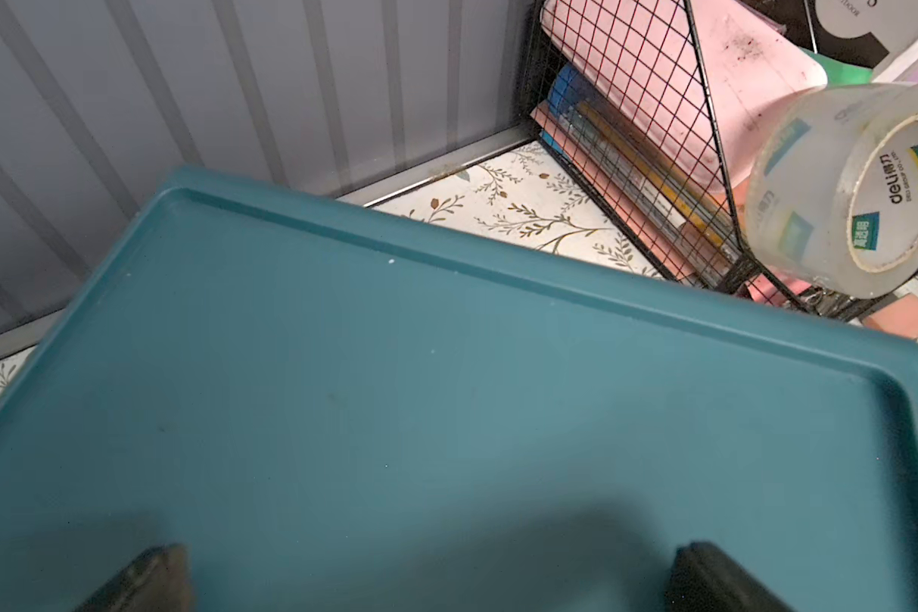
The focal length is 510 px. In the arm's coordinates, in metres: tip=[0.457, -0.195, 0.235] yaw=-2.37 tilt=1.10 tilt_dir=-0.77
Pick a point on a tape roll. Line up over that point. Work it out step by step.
Tape roll: at (858, 173)
Going straight down, the gripper lands at: (422, 569)
Error right in the picture ≈ 0.216 m
Error up in the picture ≈ 0.175 m
Picture right, in the arm's axes = (cos(yaw), sin(yaw)) = (cos(-2.37), sin(-2.37)) = (-0.717, -0.697)
Picture up, in the arm's axes = (-sin(yaw), cos(yaw)) = (0.697, -0.717)
Move = error right * picture right + error up * picture up = 0.216 * (-0.717, -0.697) + 0.175 * (0.697, -0.717) = (-0.033, -0.276) m
Goal = tip + move = (0.457, -0.195) + (-0.033, -0.276) = (0.424, -0.471) m
Length of the move = sqrt((-0.033)^2 + (-0.276)^2) = 0.278 m
Already lined up (within 0.02 m)? 0.278 >= 0.02, so no
